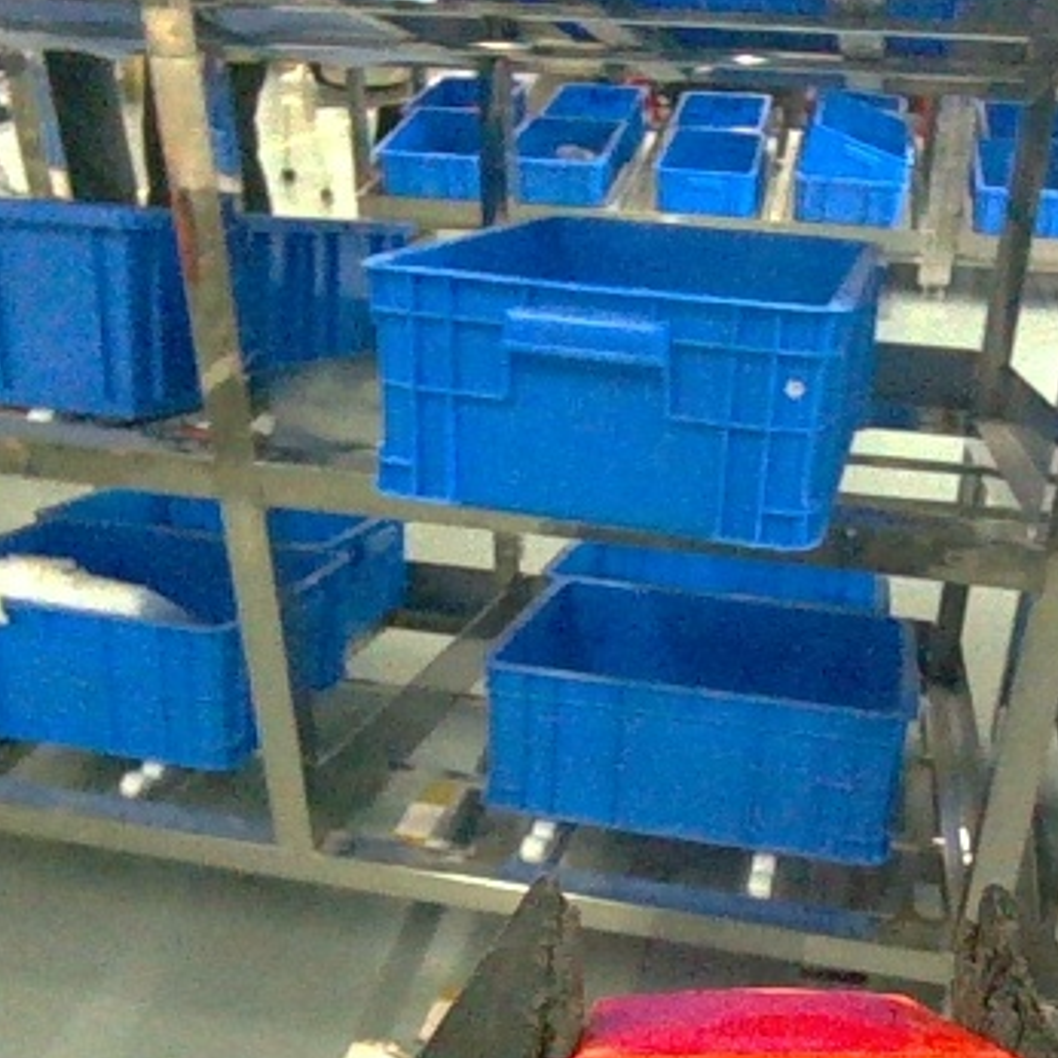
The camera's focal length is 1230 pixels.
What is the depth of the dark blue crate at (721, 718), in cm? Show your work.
Actual span ≈ 40.7 cm
Edges: (489, 687), (904, 744)
Span in pixels = √((904 - 489)² + (744 - 687)²) = 419 px
Distance from the camera = focal length · actual span / span in pixels = 1230 · 40.7 / 419 = 119.5 cm
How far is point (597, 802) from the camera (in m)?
1.256
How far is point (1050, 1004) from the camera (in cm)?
7.9
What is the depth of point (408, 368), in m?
0.829
